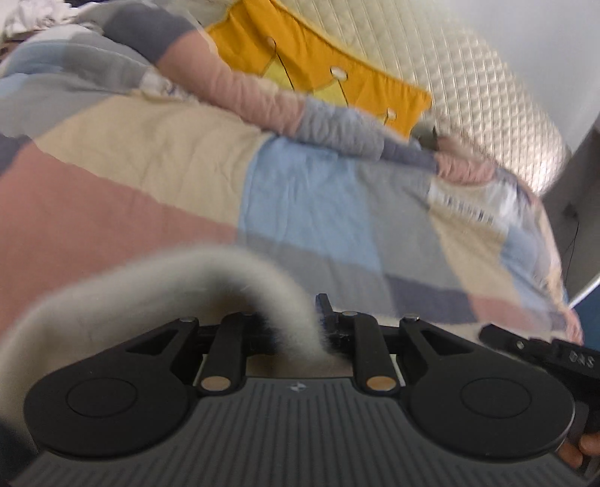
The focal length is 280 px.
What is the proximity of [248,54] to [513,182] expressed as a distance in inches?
30.29

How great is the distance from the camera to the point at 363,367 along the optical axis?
67mm

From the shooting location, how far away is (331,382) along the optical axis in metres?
0.06

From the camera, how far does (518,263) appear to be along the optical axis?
1.609 feet

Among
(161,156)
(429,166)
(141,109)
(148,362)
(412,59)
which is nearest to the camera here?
(148,362)

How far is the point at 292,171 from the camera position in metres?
0.33

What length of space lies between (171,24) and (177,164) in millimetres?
238

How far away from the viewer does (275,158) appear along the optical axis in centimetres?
34.0

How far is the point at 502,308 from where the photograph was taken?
1.157ft

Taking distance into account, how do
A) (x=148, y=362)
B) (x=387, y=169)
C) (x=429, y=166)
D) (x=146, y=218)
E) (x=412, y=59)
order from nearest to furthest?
1. (x=148, y=362)
2. (x=146, y=218)
3. (x=387, y=169)
4. (x=429, y=166)
5. (x=412, y=59)

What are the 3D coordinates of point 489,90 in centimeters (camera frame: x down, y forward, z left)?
(-50.4, 71.4, -66.4)

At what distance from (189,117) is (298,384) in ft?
1.04

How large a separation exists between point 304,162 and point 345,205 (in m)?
0.08

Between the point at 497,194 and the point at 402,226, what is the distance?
1.443 ft

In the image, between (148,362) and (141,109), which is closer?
(148,362)

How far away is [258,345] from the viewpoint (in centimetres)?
9.4

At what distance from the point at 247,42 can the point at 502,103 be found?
2.896 ft

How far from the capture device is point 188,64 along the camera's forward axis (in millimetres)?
307

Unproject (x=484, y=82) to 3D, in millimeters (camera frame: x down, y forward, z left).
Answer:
(-522, 699, -634)

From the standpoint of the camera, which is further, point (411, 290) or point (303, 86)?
point (303, 86)

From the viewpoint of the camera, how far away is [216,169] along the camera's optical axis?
26.7cm

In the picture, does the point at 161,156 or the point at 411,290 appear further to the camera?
the point at 411,290

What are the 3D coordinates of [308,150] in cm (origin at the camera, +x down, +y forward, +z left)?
(-12.2, 39.0, -1.2)
